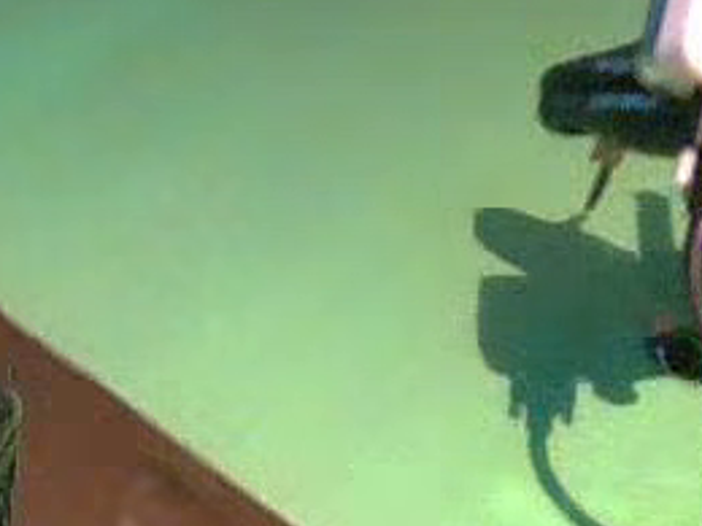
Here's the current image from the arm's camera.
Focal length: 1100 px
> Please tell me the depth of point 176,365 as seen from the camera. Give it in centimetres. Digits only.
36.8
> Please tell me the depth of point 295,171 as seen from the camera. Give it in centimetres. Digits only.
45.0
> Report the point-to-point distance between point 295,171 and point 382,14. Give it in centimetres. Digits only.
13.5
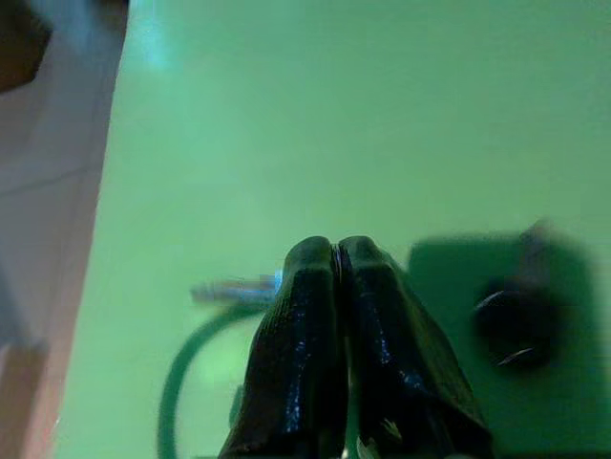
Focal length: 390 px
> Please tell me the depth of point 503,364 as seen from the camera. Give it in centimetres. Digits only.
9.1
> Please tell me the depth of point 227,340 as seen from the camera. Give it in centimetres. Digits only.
11.6
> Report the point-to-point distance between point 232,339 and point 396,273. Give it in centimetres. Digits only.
6.1
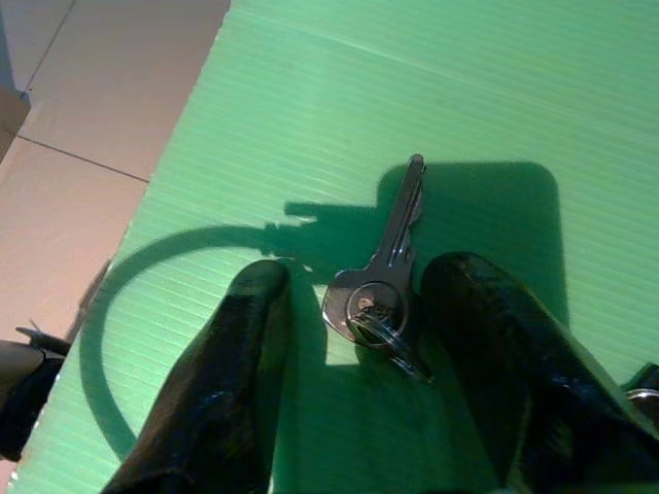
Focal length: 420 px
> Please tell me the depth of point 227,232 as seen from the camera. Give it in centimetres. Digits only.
11.6
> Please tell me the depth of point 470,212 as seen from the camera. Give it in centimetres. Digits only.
11.6
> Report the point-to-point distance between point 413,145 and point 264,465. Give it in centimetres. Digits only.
9.4
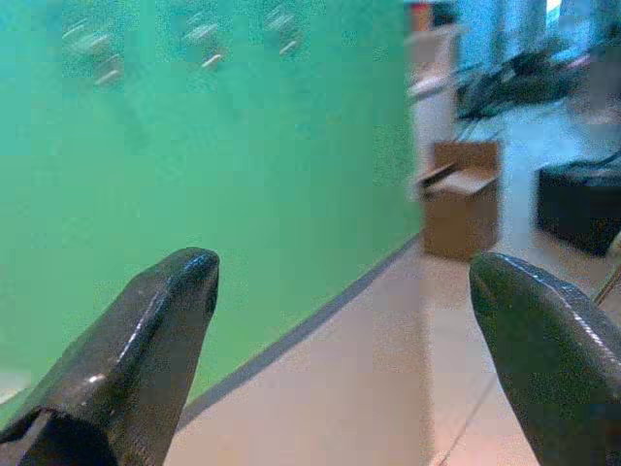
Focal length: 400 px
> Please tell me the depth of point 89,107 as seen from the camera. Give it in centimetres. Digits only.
25.2
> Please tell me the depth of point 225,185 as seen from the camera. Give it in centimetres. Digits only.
33.4
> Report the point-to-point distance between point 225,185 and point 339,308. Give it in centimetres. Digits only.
21.7
